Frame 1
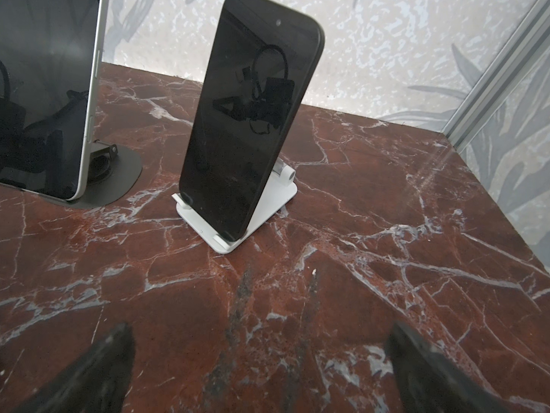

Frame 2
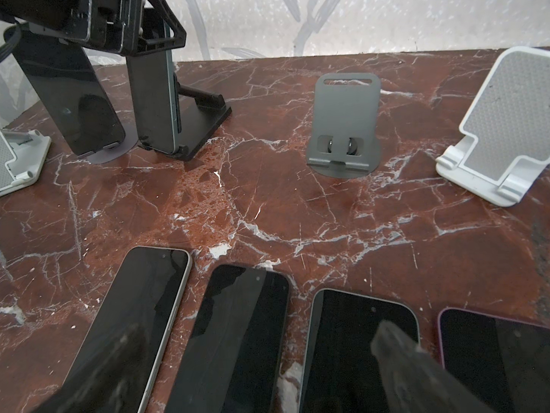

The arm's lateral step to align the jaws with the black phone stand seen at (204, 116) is 74 mm left.
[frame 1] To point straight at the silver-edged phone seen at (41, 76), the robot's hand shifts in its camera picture up.
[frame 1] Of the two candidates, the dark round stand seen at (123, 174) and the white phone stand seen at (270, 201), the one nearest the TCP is the white phone stand.
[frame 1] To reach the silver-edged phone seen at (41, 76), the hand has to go left.
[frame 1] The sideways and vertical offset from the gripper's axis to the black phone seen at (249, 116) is 3 mm left and 52 mm up.
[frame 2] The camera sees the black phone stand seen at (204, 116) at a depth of 384 mm.
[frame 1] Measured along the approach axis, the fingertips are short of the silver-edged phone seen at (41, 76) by 124 mm.
